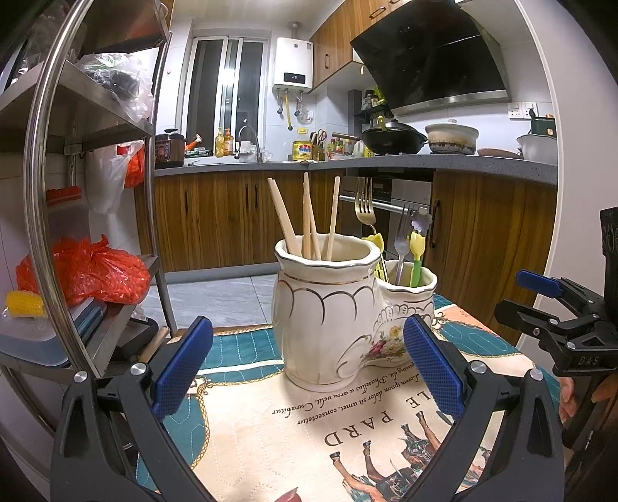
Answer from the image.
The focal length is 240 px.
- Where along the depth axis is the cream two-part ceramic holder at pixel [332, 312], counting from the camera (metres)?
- approximately 0.163 metres
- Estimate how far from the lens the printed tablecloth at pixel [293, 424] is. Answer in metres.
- approximately 0.161 metres
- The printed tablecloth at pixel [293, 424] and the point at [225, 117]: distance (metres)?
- approximately 2.320 metres
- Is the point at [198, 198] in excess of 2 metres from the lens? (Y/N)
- N
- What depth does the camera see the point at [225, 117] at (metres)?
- approximately 1.854 metres
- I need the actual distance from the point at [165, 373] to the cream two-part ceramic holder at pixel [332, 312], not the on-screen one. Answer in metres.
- approximately 0.120 metres
